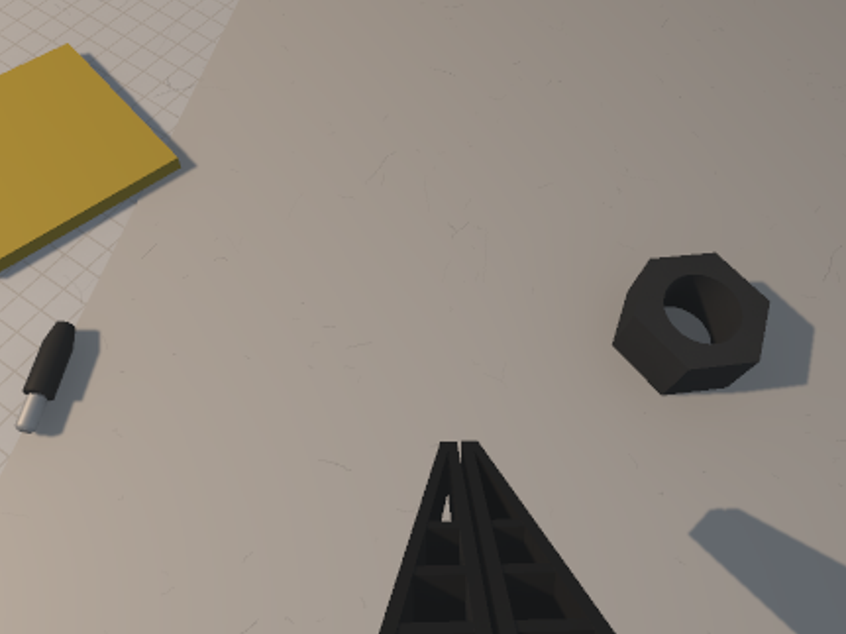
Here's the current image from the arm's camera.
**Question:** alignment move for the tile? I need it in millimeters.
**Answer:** 137 millimetres left and 53 millimetres up

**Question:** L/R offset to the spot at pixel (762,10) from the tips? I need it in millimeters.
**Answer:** 150 millimetres right

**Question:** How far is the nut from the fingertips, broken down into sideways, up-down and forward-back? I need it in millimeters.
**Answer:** 88 millimetres right, 8 millimetres up and 92 millimetres forward

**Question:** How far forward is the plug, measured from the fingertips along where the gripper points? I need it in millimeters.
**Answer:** 64 millimetres

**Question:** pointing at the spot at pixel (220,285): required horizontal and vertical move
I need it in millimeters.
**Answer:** 70 millimetres left and 14 millimetres up

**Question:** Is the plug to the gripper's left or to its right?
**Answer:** Left

